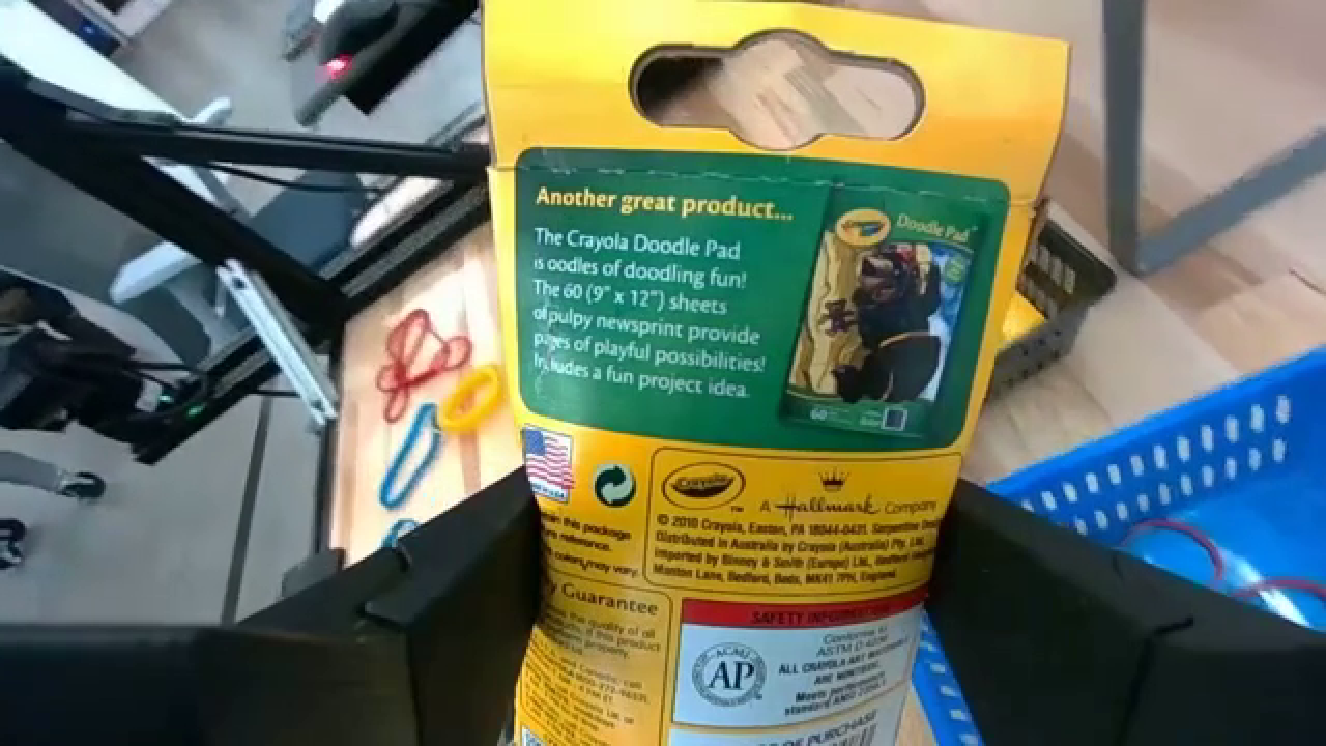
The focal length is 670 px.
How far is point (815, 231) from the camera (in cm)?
7.0
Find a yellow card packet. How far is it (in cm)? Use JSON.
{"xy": [771, 396], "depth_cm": 7.6}
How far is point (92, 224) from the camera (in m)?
1.507
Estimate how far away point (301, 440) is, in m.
2.114
